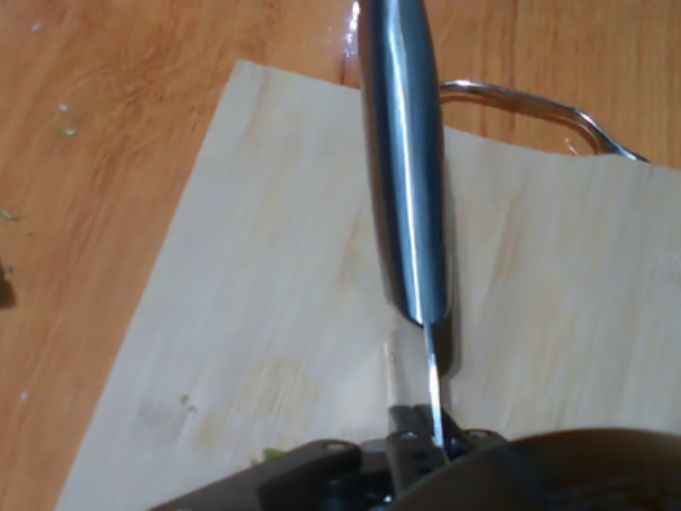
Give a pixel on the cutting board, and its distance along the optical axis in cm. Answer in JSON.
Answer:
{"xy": [601, 339], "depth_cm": 27.1}

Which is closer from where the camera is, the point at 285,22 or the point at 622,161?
the point at 622,161

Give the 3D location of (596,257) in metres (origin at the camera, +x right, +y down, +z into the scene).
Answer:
(0.100, 0.001, 0.280)

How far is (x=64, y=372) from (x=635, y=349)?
224mm

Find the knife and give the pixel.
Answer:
(404, 168)

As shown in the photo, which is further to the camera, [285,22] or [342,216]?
[285,22]

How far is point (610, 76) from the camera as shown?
31.9 centimetres

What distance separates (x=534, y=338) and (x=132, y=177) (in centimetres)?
18.2

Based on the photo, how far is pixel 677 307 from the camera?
0.27m

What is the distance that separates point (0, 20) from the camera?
331mm

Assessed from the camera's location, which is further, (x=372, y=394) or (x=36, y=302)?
(x=36, y=302)

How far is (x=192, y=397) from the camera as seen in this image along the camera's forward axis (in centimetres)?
26.4

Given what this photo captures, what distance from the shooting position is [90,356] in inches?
11.16

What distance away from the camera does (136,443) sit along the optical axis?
0.26 metres

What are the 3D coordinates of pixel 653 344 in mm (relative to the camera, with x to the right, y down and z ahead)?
(117, 33, 271)

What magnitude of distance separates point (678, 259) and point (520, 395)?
82mm

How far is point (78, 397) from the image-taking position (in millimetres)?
279

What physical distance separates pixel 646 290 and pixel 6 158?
27.5 centimetres

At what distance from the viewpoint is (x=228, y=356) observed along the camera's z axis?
0.882ft
